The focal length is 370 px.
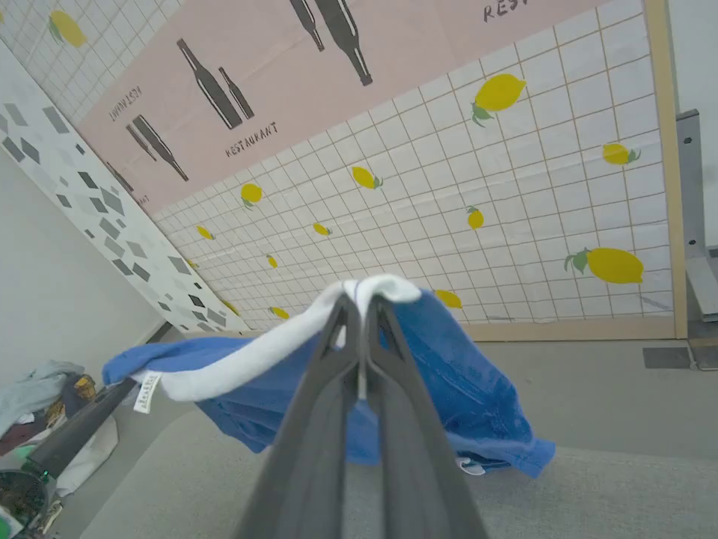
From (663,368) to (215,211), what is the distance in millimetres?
1053

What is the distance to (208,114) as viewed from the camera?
0.79m

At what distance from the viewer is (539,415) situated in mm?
711

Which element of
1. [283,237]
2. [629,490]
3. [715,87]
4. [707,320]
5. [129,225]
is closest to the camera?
[629,490]

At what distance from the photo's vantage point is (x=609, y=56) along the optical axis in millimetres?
471

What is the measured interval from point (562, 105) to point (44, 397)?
1.73 m

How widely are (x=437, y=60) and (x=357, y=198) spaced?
11.95 inches

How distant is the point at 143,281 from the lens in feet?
4.85

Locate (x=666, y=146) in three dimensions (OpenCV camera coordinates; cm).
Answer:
(42.5, -17.0, 50.8)

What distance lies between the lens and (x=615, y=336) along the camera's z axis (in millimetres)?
740

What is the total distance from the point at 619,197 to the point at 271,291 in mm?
912

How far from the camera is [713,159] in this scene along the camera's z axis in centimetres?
63.6

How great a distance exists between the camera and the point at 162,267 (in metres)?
1.33

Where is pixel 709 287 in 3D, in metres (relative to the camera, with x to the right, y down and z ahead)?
(0.631, 0.032, 0.661)

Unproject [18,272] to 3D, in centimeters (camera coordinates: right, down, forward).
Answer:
(-149.0, 1.2, 153.7)

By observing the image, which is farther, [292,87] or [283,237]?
[283,237]

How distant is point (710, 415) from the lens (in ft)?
1.89

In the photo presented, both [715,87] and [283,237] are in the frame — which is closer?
[715,87]

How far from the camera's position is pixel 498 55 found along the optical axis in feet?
1.71

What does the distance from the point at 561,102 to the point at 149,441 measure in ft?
5.26

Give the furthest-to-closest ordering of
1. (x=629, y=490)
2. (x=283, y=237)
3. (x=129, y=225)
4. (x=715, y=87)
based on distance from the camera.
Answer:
(x=129, y=225) → (x=283, y=237) → (x=715, y=87) → (x=629, y=490)

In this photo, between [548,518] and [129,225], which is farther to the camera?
[129,225]

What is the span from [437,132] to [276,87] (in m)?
0.32
